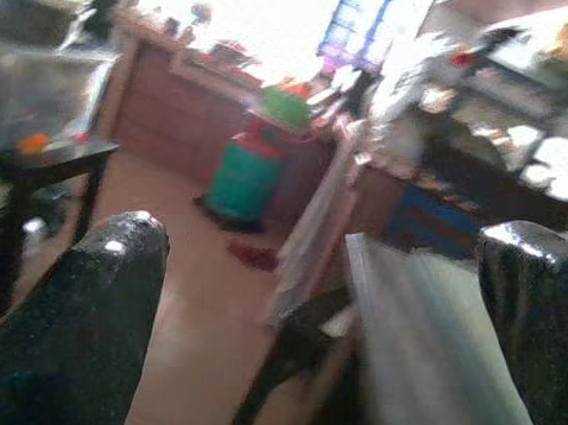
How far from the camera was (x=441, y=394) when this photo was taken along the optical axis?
0.296 meters

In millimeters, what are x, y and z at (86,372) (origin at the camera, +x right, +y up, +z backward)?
(-27, -22, -64)

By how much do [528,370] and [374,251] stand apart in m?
0.425

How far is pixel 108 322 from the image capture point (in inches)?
2.78

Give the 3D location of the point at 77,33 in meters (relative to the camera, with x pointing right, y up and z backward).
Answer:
(-0.507, 0.438, -1.187)

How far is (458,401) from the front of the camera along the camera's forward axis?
29.2cm

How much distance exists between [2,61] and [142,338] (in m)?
1.103

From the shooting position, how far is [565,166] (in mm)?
1293

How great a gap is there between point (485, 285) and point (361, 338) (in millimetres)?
260

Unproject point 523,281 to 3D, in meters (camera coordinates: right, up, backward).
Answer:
(0.042, -0.012, -0.085)

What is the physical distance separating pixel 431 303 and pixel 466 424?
16.3cm

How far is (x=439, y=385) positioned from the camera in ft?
1.001

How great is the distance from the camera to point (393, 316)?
380mm

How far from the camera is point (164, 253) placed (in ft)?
0.331

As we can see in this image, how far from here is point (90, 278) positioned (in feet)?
0.228

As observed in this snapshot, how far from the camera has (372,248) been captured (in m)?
0.507
